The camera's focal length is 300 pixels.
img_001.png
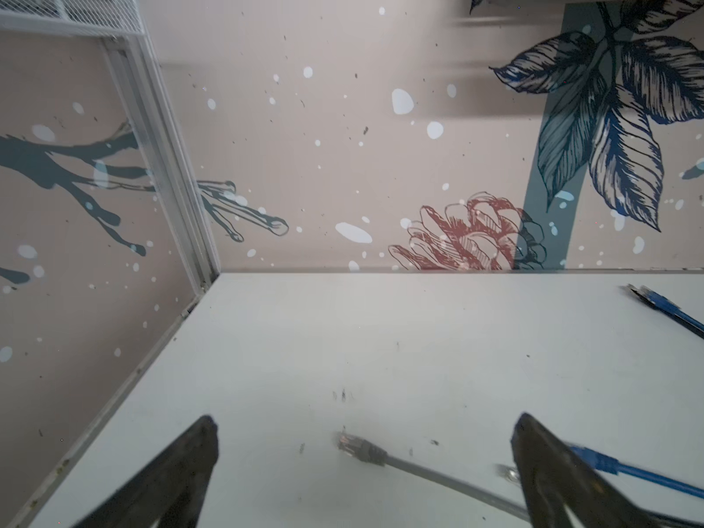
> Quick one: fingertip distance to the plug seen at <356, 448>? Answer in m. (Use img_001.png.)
approximately 0.200m
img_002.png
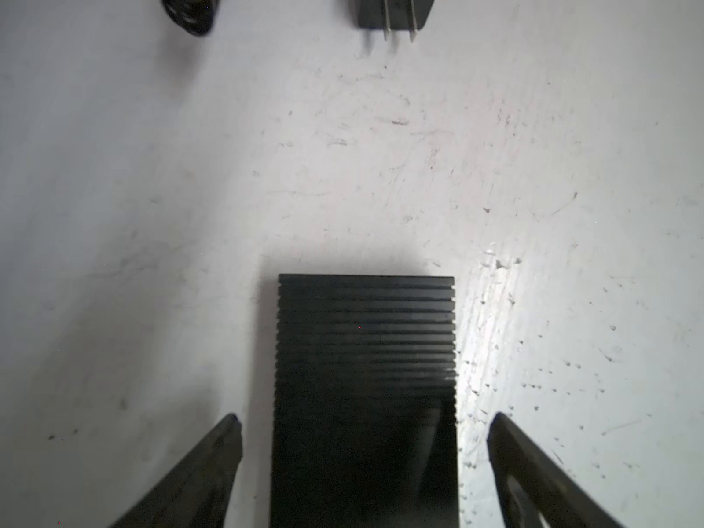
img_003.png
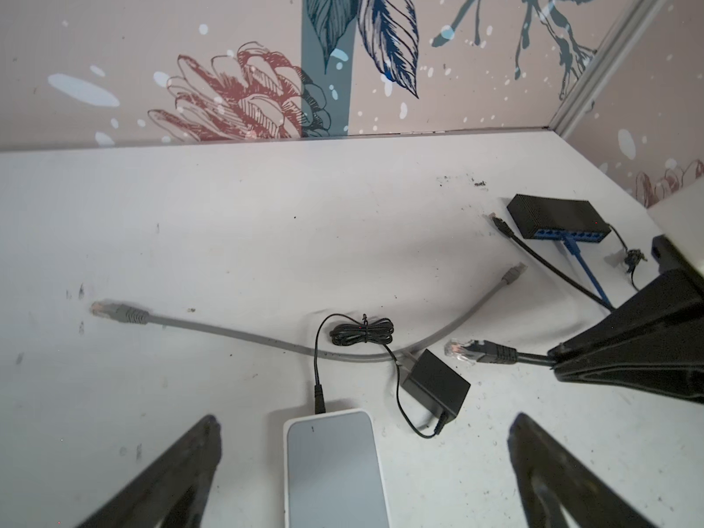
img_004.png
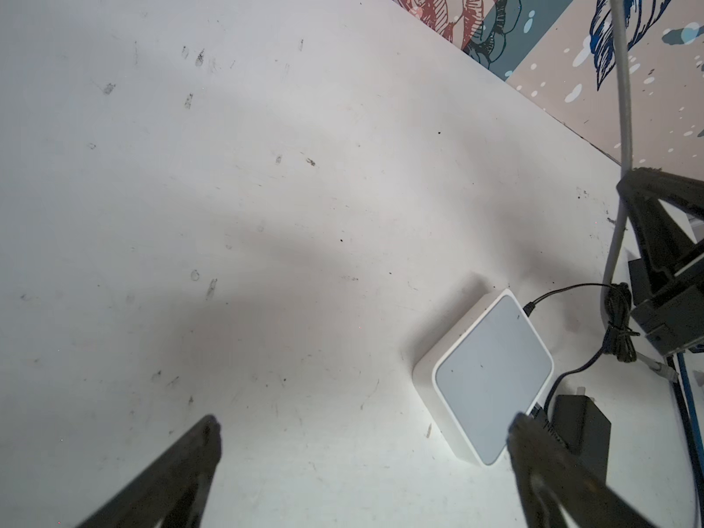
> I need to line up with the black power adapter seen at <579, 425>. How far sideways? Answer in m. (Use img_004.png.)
0.171m right
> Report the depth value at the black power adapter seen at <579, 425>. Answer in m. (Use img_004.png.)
approximately 0.231m
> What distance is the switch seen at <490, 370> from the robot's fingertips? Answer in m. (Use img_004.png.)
approximately 0.146m
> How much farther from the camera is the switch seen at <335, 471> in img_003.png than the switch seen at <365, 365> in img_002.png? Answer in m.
0.106m
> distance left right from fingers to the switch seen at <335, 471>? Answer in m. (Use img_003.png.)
0.018m left
